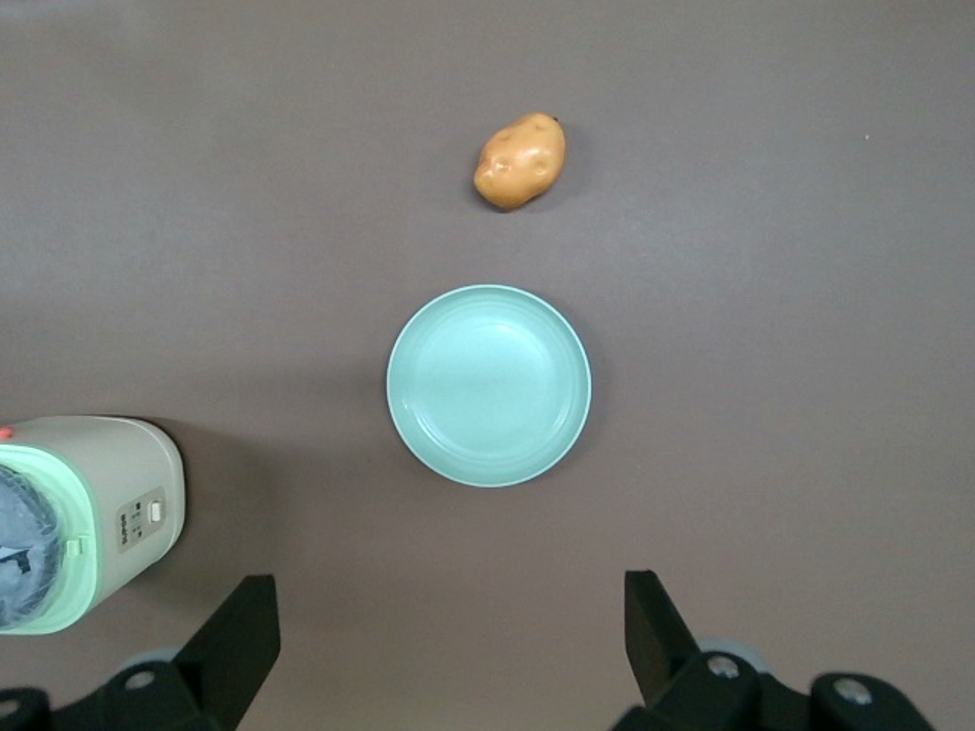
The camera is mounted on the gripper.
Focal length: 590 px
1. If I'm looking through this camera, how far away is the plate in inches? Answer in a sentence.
The camera is 23.1 inches from the plate.
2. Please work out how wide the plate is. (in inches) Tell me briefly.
Roughly 7.8 inches.
